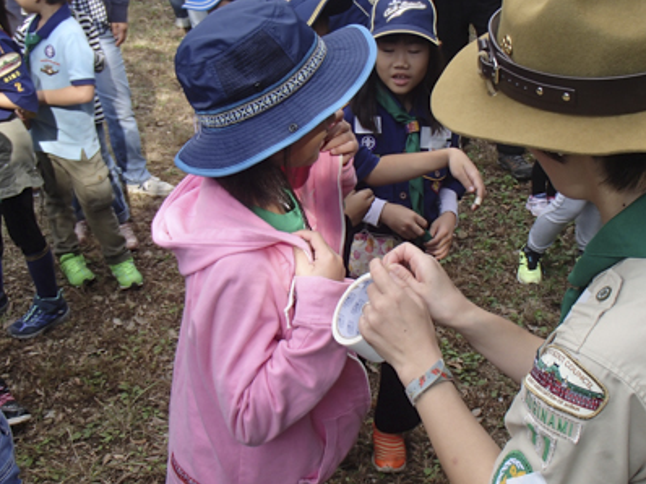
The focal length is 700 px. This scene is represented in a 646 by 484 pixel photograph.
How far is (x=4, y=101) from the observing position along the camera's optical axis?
151 inches

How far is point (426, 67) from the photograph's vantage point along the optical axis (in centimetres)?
317

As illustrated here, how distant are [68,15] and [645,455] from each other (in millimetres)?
3892

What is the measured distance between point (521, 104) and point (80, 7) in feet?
14.4

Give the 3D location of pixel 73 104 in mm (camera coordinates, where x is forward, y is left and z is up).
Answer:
(4118, 1460, 806)

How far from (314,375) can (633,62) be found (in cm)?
98

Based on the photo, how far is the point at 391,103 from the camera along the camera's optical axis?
3.14m

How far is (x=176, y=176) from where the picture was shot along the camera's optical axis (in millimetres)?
6035

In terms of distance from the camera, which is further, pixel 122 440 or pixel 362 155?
pixel 122 440

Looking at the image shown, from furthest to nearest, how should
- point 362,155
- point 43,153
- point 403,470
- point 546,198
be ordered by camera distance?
1. point 546,198
2. point 43,153
3. point 403,470
4. point 362,155

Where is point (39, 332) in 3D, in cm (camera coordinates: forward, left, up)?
(443, 176, -56)

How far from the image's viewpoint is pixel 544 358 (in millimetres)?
1290

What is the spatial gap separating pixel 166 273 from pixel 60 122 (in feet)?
4.31

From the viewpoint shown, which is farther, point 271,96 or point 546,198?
point 546,198

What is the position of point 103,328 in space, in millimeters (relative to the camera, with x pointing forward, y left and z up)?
(4509, 1394, -548)

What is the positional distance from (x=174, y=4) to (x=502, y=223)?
16.6 feet

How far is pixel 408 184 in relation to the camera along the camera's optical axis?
10.4ft

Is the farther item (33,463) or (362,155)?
(33,463)

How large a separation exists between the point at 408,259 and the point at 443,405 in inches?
17.4

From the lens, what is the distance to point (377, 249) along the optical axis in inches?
128

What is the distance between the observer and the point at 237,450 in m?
1.89

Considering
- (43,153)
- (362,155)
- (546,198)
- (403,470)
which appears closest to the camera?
(362,155)

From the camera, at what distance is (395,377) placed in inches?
124
